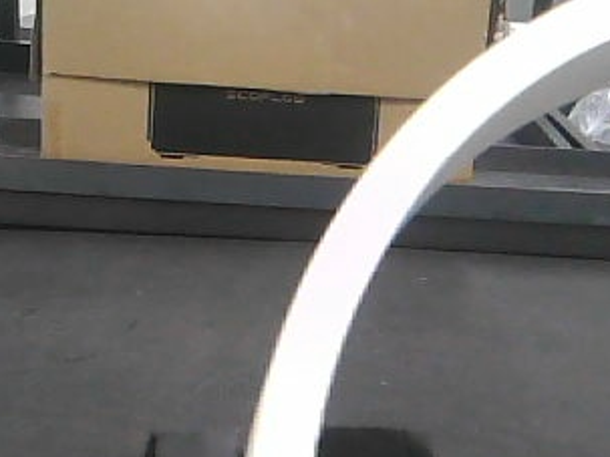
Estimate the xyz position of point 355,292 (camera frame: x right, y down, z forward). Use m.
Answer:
(0.006, 0.007, 0.115)

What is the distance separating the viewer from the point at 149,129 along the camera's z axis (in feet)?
3.454

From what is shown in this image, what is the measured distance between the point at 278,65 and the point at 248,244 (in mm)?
194

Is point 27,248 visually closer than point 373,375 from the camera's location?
No

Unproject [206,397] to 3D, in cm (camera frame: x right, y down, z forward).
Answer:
(-7.7, 13.2, 77.9)

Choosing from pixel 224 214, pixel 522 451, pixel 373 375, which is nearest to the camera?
pixel 522 451

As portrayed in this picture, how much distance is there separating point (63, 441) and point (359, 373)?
0.254 metres

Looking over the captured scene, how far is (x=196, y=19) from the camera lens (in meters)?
1.013

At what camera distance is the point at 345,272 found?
4.46 inches

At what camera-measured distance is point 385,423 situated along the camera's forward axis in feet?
2.516

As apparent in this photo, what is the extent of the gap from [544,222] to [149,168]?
429 millimetres

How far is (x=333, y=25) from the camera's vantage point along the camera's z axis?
102.6 centimetres

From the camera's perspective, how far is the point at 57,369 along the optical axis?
800mm

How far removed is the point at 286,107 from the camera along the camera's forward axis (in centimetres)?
105.9

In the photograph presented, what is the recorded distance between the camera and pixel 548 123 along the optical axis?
5.172ft

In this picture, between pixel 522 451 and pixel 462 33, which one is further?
pixel 462 33

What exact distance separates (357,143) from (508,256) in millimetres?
206
